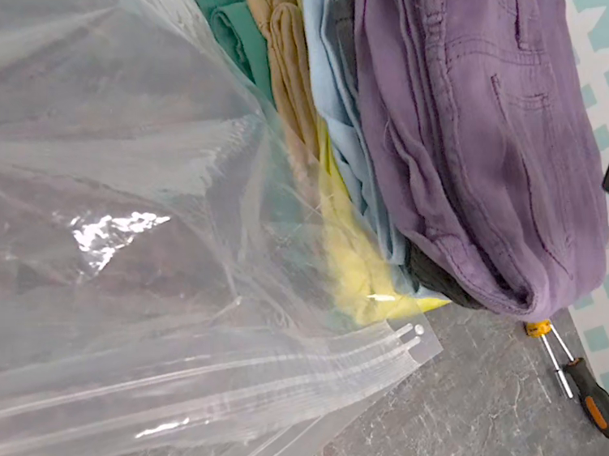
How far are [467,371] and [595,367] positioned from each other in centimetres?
36.1

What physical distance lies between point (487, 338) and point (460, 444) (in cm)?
12.8

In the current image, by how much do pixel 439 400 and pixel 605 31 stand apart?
0.572 meters

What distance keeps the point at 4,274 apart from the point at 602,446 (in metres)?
0.652

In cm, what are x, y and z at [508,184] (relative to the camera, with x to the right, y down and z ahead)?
(12.9, -2.4, 34.7)

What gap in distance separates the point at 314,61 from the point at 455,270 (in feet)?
0.579

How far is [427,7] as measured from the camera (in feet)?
1.131

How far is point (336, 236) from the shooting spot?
39.2 cm

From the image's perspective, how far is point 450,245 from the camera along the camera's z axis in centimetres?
31.2

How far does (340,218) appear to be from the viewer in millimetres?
396

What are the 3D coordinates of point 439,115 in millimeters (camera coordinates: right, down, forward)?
(84, -63, 346)

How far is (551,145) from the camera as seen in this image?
446 millimetres

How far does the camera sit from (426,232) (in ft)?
1.086

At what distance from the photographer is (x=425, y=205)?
326mm

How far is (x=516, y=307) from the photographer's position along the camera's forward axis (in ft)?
1.000

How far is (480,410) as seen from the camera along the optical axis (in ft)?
1.642

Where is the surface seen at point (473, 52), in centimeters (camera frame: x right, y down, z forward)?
(10.3, -9.8, 34.2)

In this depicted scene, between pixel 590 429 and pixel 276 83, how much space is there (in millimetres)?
519
